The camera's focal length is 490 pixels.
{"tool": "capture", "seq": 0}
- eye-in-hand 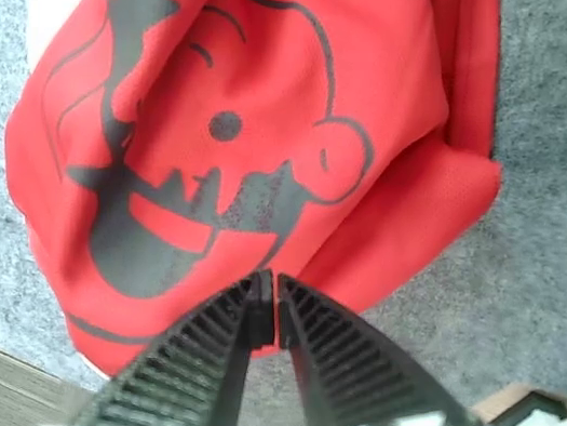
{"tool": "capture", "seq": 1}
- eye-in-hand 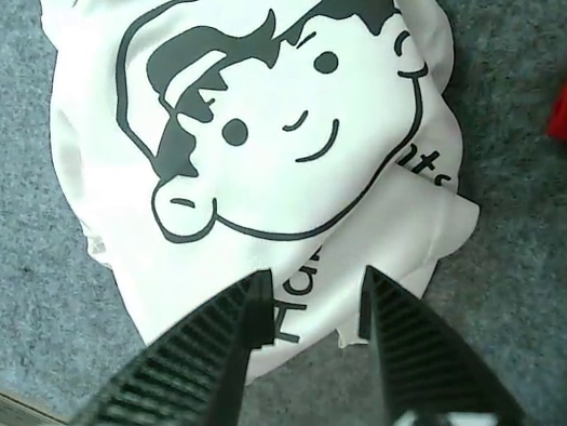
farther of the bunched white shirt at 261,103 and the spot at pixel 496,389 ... bunched white shirt at 261,103
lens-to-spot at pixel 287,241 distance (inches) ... 7
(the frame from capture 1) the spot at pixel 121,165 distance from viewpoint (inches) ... 8
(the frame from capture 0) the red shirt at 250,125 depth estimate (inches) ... 6
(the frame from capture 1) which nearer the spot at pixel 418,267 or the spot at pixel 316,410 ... spot at pixel 418,267
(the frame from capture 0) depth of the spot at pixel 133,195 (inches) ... 6
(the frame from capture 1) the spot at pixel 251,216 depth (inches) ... 7
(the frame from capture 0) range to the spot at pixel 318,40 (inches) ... 6
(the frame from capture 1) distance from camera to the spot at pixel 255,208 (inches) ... 7
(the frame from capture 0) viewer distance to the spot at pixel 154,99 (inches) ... 6
